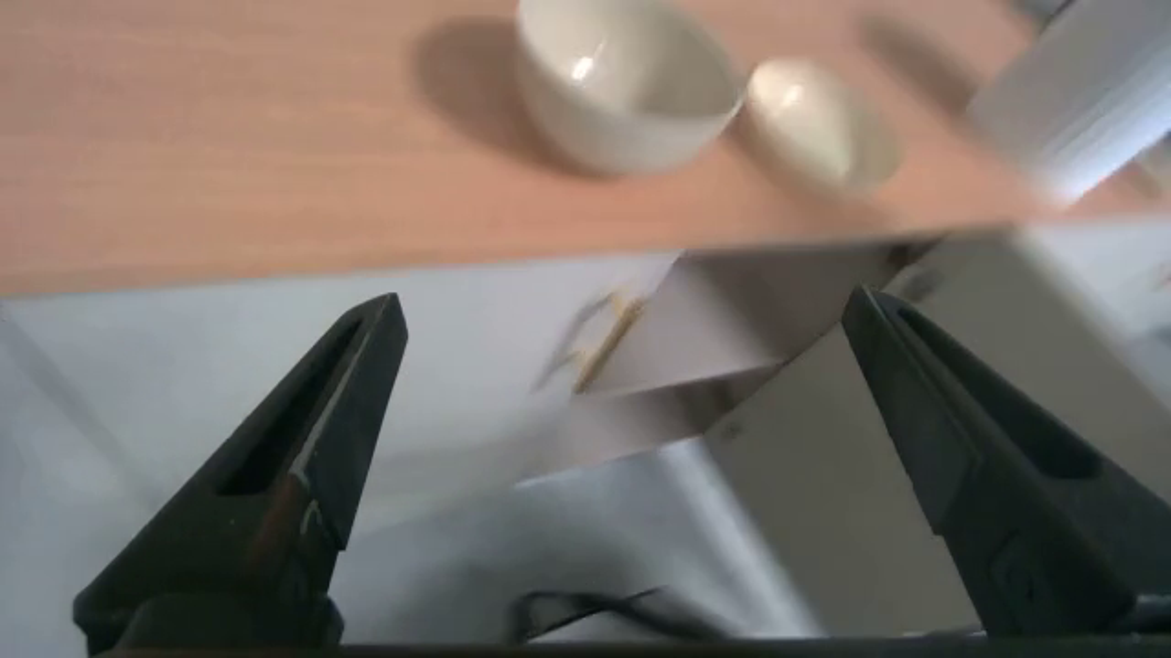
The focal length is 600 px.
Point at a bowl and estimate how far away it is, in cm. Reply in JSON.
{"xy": [632, 84], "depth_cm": 41.5}
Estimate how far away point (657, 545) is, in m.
1.094
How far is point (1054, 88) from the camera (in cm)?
54.7
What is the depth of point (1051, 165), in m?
0.587
